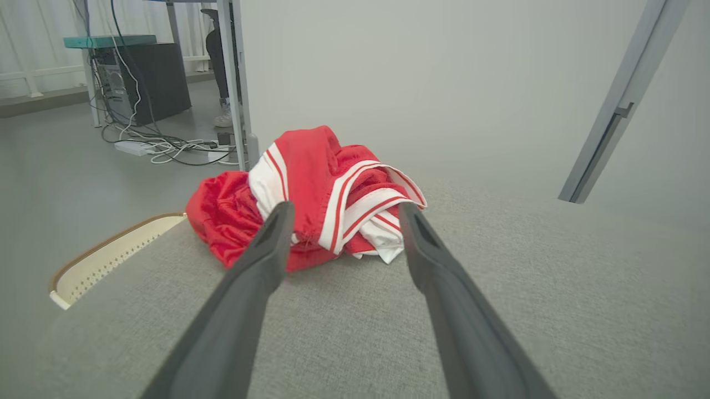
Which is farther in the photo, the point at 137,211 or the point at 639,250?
the point at 137,211

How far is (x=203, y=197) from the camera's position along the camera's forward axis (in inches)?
11.55

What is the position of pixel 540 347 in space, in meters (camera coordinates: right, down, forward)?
(0.149, 0.124, 0.214)

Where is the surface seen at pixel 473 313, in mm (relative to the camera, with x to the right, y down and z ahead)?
(27, 28, 62)

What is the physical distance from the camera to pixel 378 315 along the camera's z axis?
23.4cm

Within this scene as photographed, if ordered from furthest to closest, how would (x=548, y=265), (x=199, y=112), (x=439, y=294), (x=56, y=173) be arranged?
1. (x=199, y=112)
2. (x=56, y=173)
3. (x=548, y=265)
4. (x=439, y=294)

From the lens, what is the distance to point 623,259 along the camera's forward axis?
304 mm

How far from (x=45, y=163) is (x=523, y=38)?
6.570 ft

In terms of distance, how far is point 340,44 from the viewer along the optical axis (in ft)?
2.43

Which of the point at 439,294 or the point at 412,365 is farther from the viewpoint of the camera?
the point at 412,365

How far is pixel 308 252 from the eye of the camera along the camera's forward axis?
255 mm

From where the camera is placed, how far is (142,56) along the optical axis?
1472 mm

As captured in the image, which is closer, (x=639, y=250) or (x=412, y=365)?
(x=412, y=365)

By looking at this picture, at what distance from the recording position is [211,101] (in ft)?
7.74

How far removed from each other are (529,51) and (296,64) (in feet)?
1.99

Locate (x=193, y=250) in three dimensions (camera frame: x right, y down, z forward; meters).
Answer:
(-0.173, 0.063, 0.294)

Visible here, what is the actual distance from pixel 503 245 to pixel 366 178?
180mm

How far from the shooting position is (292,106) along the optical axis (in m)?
0.88

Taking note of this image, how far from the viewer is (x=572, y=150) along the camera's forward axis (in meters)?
0.65

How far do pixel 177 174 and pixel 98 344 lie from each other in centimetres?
121.4

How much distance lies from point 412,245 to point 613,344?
0.849 ft

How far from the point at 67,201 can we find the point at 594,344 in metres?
1.53

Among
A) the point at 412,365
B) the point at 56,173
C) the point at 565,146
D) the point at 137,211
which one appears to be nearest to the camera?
the point at 412,365
